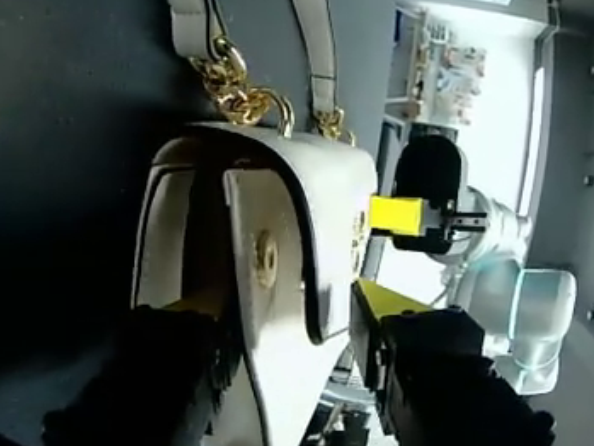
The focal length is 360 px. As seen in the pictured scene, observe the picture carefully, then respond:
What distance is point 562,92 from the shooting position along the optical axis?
12.779 feet

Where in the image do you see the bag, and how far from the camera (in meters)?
[266, 244], 0.098 meters

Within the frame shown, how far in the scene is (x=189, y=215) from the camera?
101 millimetres

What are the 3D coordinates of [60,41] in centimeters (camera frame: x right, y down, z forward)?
(-5.2, -3.6, 5.8)

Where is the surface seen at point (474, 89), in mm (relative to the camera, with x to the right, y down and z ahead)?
(2681, -1901, 4667)

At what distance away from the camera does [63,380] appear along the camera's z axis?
0.264 ft

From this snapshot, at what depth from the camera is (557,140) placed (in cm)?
403.7

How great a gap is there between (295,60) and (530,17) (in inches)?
222.42

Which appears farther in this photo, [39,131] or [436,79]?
[436,79]

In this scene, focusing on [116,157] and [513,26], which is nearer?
[116,157]

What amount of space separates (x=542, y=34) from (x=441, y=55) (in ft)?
5.910

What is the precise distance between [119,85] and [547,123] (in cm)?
554.0

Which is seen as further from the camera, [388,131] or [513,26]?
[513,26]

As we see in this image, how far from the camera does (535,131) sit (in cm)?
436.5

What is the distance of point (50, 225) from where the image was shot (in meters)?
0.070

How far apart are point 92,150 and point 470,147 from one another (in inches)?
215.85

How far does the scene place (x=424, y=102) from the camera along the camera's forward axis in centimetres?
476.9

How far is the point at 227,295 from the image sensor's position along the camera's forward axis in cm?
9.6
